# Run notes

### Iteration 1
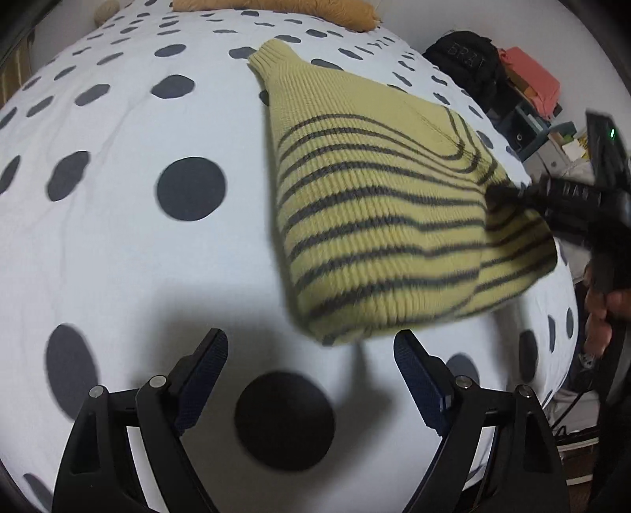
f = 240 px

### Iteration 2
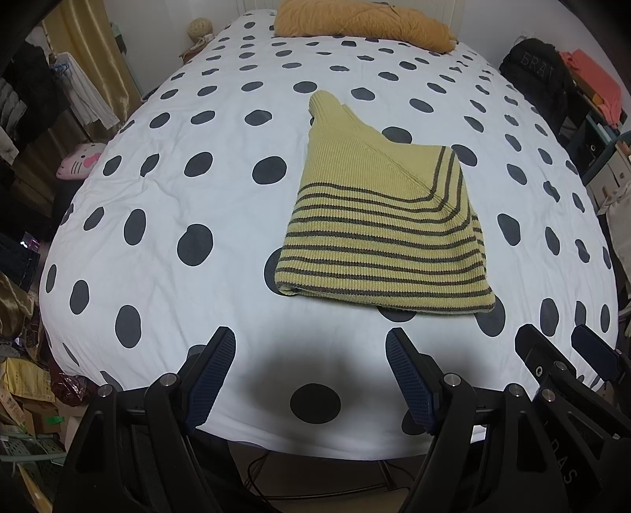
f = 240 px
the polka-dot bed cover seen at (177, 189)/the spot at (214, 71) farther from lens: spot at (214, 71)
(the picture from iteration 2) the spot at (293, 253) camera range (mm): 304
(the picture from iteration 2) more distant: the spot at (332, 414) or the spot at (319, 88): spot at (319, 88)
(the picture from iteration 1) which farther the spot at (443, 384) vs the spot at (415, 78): spot at (415, 78)
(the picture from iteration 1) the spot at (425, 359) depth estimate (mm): 81
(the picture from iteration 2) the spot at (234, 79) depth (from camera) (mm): 534
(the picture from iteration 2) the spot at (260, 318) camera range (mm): 288
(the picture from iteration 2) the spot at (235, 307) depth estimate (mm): 293
